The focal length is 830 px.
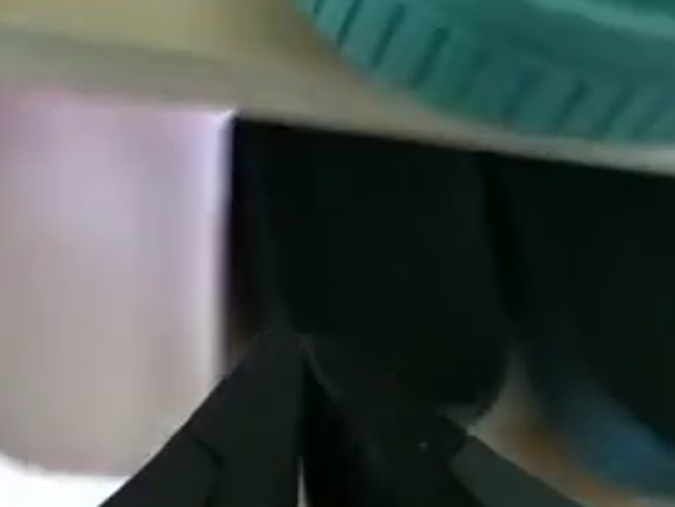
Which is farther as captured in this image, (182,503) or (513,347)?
(513,347)

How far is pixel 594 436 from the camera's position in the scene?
0.27m

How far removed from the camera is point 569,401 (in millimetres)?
272

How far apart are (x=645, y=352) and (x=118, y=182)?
0.18 meters

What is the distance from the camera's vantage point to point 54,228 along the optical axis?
8.82 inches

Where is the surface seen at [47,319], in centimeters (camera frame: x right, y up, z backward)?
(-7.7, -1.7, -21.0)

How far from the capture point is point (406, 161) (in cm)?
29.1

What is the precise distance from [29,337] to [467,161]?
0.554ft

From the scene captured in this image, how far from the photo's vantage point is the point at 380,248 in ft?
0.87

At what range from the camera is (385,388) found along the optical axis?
0.292 ft

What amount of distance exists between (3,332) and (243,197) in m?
0.09

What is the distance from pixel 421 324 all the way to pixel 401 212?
41 millimetres

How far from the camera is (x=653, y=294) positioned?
30.5cm

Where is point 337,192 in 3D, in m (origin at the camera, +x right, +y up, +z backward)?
(-0.001, 0.020, -0.271)

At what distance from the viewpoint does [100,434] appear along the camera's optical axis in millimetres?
198

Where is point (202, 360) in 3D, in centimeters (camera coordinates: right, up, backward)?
(-3.7, -2.9, -22.1)

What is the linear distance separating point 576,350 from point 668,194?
3.94 inches

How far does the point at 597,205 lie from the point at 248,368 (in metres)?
0.25

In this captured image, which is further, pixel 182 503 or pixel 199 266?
pixel 199 266

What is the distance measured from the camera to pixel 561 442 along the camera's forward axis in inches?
11.05
